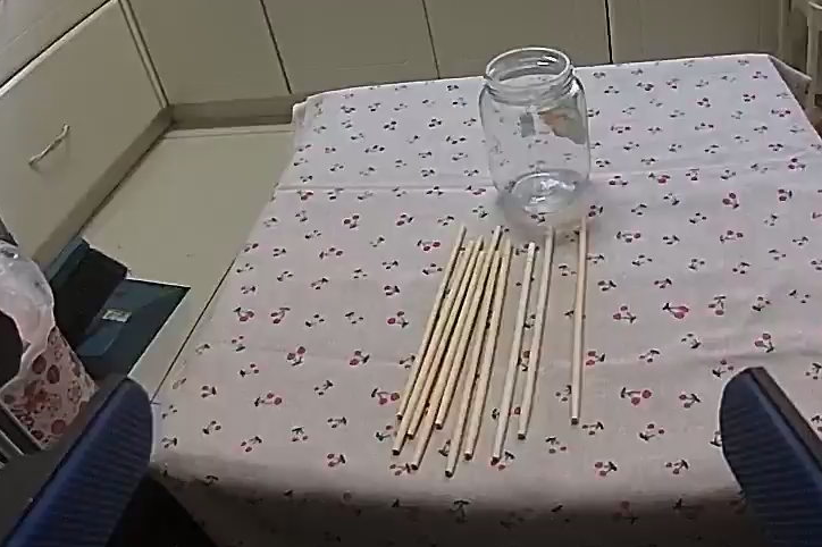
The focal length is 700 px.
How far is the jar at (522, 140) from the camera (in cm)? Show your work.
Actual size: about 8.0 cm
Opposite edges: (486, 144), (587, 133)
Size in pixels = sqrt((587 - 486)^2 + (144 - 133)^2) = 102 px
Depth = focal length * actual size / size in pixels = 700 * 8.0 / 102 = 54.9 cm
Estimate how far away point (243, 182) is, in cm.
151.0
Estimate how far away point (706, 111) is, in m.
0.637
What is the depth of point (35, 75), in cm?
129.4
